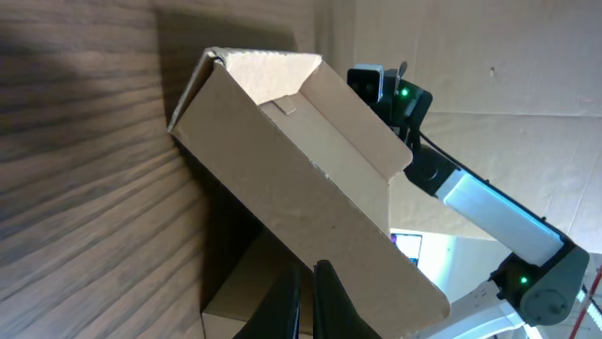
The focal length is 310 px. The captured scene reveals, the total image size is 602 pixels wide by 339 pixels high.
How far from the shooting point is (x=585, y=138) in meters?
0.809

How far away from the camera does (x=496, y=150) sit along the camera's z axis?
872mm

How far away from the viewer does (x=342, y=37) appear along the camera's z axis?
671 mm

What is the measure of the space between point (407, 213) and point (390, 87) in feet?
2.344

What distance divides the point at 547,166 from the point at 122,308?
3.490 feet

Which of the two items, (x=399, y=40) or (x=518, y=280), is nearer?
(x=518, y=280)

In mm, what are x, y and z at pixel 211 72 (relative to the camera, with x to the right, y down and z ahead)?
(-36, -38, 118)

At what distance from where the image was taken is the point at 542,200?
893mm

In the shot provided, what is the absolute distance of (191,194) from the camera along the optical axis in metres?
0.154

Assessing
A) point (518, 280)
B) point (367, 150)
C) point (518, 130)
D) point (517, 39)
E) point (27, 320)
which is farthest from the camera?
point (518, 130)

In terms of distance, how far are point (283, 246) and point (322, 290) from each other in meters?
0.158

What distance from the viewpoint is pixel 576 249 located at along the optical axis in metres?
0.411

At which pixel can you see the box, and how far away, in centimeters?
(310,188), 11.9 centimeters

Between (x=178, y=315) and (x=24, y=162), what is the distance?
0.102 metres

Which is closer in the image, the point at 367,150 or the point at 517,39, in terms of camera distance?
the point at 367,150

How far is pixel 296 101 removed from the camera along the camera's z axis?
0.274 m

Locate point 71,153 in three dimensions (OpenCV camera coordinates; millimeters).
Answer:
(-70, -5, 91)

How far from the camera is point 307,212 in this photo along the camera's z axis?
12.3cm
